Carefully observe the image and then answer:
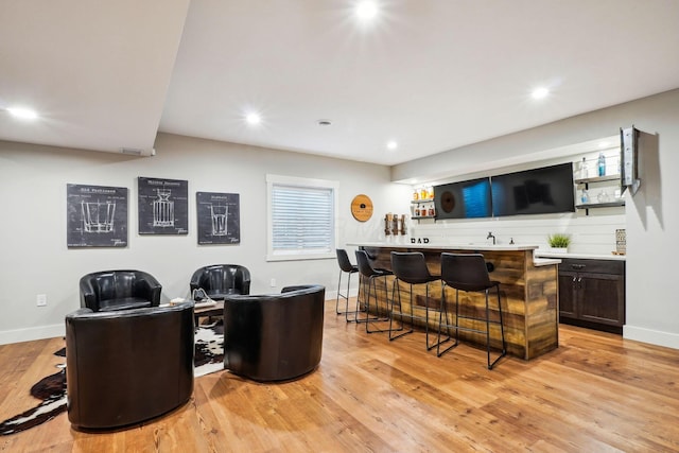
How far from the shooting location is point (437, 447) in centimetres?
192

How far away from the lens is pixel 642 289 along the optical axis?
3.67 metres

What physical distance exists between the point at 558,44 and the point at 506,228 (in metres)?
3.50

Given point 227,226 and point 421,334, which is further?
point 227,226

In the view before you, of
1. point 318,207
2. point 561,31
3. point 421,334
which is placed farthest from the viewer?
point 318,207

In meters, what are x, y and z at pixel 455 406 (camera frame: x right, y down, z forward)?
(0.78, 1.21, 2.34)

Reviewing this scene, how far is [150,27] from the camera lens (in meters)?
1.83

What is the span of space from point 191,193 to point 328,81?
2.72m

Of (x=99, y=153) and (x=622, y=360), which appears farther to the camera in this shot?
(x=99, y=153)

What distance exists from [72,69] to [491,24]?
2787mm

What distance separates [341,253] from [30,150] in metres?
3.83

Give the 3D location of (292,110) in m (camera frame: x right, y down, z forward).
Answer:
(-0.53, -1.29, 3.90)

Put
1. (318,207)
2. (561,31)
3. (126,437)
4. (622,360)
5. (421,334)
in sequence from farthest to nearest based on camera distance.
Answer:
(318,207) > (421,334) > (622,360) > (561,31) > (126,437)

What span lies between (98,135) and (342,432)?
374cm

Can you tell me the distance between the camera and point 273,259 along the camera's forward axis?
5.48 metres

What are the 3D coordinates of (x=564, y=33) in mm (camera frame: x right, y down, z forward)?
(1588, -1360, 2455)

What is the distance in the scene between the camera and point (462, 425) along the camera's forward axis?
212 cm

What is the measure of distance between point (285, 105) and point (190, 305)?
2324 mm

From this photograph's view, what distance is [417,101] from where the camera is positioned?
368 centimetres

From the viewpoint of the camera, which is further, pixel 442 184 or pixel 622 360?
pixel 442 184

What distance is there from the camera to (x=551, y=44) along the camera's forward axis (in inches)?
102

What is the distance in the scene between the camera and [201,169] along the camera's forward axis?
4.93m

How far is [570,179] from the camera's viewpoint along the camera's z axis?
15.5ft
